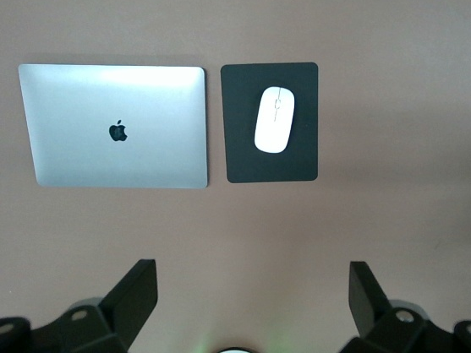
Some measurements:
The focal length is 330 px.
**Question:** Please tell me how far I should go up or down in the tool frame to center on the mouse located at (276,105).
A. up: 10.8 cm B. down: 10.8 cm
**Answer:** A

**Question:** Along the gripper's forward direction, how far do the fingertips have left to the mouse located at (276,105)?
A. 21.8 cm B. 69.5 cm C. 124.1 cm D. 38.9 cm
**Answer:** D

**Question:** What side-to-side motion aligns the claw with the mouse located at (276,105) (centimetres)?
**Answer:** Right: 1.6 cm

